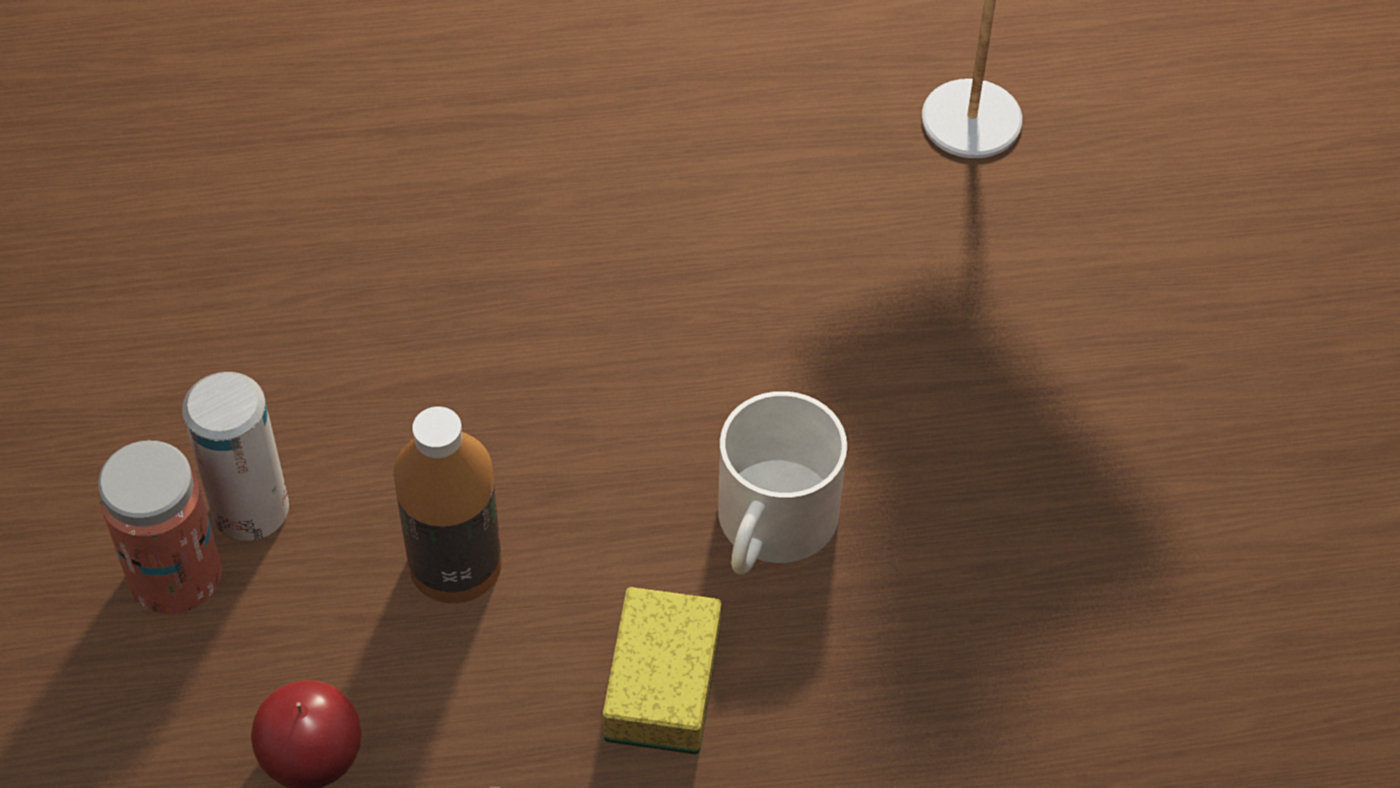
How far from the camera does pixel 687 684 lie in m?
1.60

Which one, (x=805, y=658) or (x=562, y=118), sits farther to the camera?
(x=562, y=118)

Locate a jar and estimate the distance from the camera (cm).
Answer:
[159,527], 157.9 cm

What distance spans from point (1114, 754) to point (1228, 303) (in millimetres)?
386

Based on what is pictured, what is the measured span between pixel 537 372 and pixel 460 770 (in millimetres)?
317

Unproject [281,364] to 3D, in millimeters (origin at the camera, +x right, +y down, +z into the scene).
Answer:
(-301, -21, 1785)

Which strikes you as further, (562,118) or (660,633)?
(562,118)

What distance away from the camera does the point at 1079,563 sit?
1.70m

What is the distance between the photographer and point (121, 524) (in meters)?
1.58

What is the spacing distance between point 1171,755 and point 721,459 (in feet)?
1.15

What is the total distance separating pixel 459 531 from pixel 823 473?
0.27m

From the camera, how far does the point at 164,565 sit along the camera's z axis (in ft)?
5.28

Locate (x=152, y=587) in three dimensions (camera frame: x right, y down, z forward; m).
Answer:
(-0.360, 0.127, 1.633)

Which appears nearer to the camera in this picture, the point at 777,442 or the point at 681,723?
the point at 681,723

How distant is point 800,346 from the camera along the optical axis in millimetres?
1800

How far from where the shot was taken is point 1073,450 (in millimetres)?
1751

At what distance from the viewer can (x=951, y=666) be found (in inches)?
65.06

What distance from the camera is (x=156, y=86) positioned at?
193.4cm

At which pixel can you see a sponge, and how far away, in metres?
(662, 671), 1.605 metres
